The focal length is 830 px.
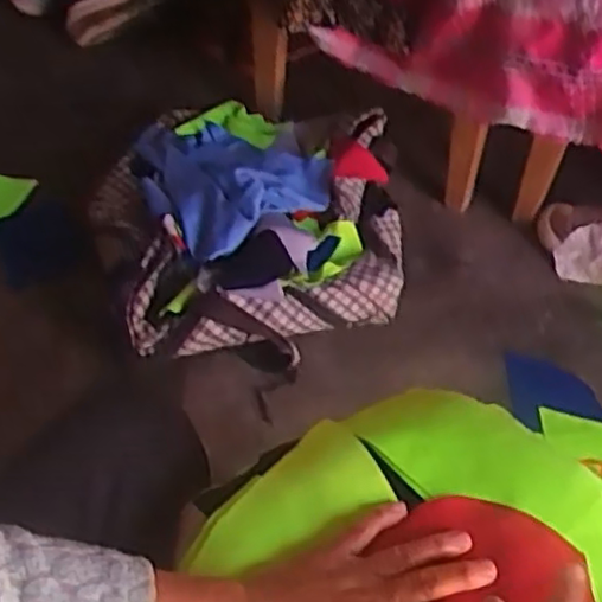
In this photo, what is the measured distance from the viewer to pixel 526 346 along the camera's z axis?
114.3 cm

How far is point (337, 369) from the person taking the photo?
1.140 m

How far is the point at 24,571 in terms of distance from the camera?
430 mm

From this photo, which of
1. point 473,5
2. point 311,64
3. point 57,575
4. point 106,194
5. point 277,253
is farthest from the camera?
point 311,64

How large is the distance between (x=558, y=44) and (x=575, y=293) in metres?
0.454

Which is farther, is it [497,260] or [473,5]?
[497,260]

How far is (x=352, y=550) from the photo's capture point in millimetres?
530

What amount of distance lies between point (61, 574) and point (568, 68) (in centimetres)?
75.0

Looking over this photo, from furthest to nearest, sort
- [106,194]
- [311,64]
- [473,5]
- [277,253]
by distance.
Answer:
[311,64]
[106,194]
[277,253]
[473,5]

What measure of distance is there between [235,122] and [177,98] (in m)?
0.239

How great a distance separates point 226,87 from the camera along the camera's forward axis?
4.667 ft

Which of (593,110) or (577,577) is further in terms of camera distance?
(593,110)

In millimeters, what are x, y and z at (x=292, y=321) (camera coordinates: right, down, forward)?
(-12, 28, 1126)

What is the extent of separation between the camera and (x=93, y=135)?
1.612 meters

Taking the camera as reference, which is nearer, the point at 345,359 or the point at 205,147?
the point at 345,359

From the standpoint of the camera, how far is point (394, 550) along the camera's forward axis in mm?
530

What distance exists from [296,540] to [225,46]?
1.014 m

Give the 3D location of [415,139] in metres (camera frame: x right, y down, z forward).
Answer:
(0.188, -0.266, 1.363)

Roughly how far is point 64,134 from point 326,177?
661 millimetres

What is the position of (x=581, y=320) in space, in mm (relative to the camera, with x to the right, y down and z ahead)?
(406, 28, 1188)

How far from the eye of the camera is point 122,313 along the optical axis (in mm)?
1124

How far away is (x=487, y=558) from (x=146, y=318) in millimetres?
673

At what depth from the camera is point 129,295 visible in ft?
3.662
